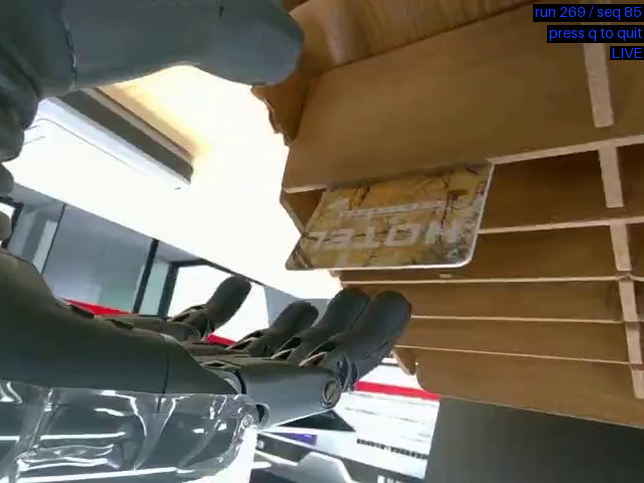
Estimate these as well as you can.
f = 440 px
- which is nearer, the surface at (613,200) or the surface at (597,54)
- the surface at (597,54)
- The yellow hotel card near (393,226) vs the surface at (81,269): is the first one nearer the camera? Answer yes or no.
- yes
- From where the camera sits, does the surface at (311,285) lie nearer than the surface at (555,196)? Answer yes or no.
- no
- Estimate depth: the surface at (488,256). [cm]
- 16.0 centimeters
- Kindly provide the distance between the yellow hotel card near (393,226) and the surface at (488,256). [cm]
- 5.8 centimeters
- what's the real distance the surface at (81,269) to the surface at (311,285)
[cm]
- 305.0 centimeters
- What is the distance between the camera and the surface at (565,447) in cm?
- 22.9 centimeters
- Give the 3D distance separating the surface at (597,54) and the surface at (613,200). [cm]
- 4.2 centimeters
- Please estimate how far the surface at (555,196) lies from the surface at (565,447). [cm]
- 16.7 centimeters
